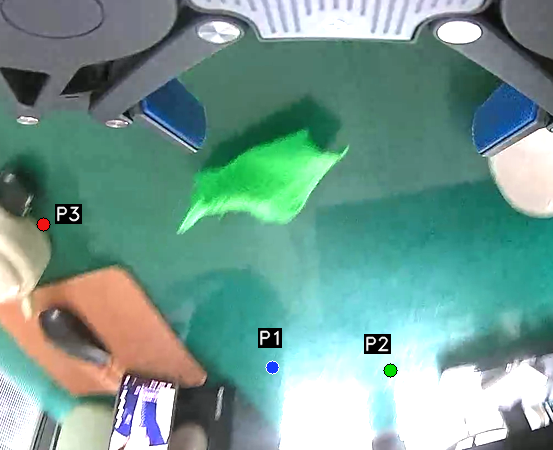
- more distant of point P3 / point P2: Point P2
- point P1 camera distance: 47.3 centimeters
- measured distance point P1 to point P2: 14.5 centimeters
